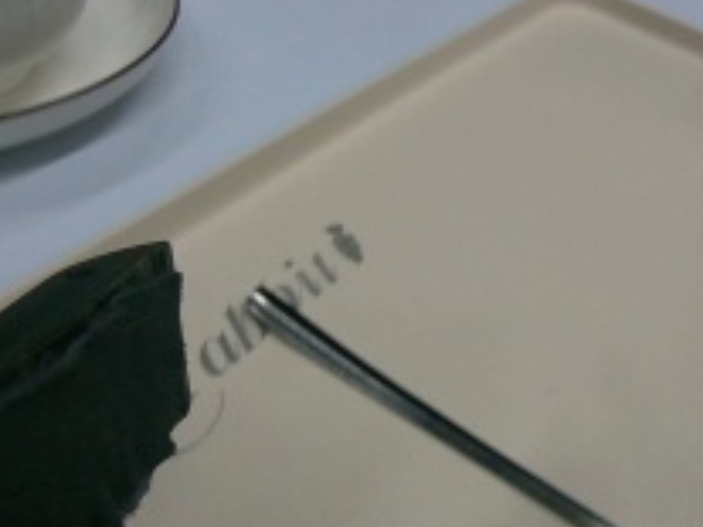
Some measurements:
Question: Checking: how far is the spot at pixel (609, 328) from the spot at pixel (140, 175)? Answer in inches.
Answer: My estimate is 7 in.

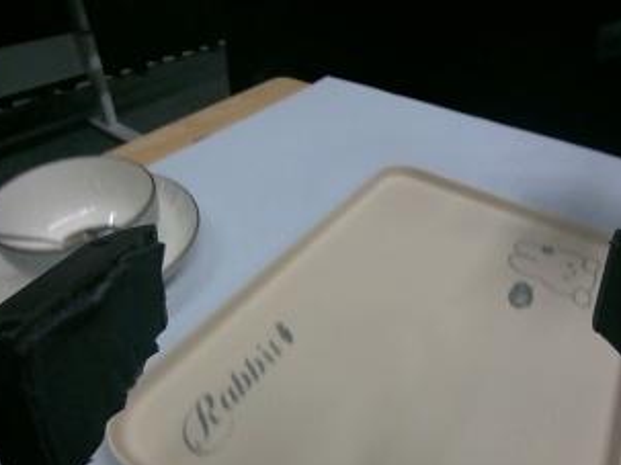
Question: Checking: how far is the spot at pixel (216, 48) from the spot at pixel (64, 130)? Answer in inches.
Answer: My estimate is 45 in.

